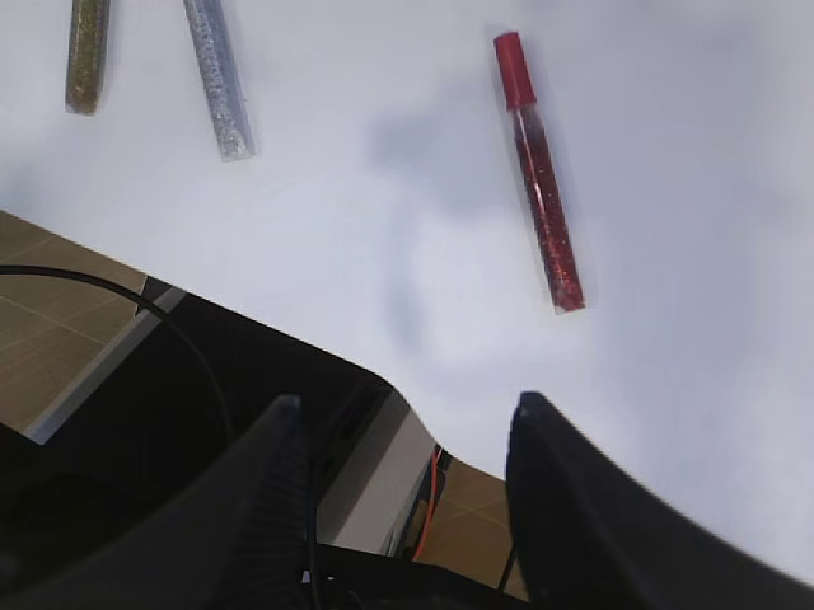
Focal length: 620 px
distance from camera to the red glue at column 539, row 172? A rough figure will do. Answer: 29 centimetres
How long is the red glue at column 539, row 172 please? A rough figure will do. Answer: 13 centimetres
